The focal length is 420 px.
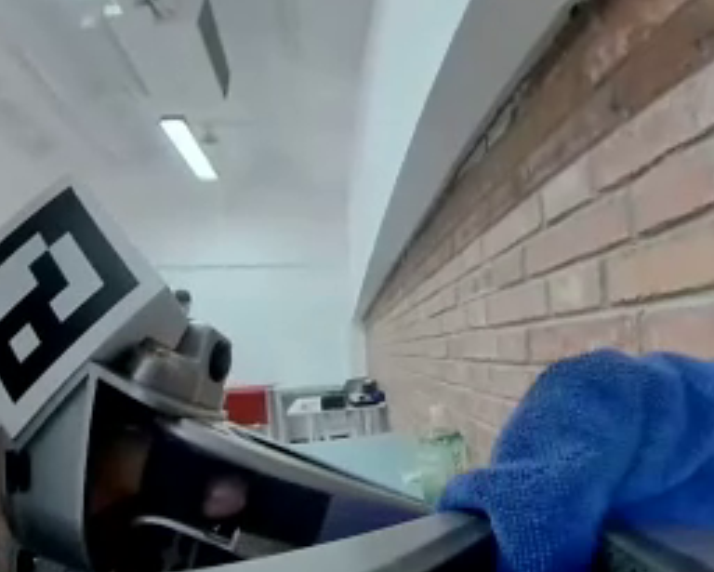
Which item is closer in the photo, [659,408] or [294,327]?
[659,408]

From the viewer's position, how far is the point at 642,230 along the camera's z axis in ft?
0.97

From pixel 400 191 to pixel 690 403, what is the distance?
0.87 meters

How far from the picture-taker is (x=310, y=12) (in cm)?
227.6

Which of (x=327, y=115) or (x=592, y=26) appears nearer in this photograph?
(x=592, y=26)

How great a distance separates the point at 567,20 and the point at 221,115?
3431 millimetres

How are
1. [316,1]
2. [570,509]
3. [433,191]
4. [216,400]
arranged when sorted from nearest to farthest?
[570,509]
[216,400]
[433,191]
[316,1]

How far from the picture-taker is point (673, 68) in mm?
255

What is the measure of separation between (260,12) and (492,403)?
98.64 inches

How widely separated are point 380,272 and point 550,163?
4.135 feet

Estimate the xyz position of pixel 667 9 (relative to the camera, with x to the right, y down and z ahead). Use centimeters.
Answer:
(23.9, -24.9, 25.7)

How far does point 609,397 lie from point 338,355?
471.1 cm

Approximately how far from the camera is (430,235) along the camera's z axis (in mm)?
1165

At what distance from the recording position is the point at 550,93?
0.48 metres

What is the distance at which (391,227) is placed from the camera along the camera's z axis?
1174 millimetres

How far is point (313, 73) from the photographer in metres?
2.85

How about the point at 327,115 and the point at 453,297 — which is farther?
the point at 327,115

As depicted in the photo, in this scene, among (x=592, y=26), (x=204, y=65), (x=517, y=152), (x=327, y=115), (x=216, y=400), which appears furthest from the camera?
(x=327, y=115)

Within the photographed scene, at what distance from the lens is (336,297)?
485.5 centimetres

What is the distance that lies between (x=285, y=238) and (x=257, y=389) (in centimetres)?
162.1

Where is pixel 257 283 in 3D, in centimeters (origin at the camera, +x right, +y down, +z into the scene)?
(-108.0, -3.1, 493.1)

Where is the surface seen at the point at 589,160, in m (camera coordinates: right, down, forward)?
(0.232, -0.137, 0.385)

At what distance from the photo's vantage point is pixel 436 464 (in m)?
0.80
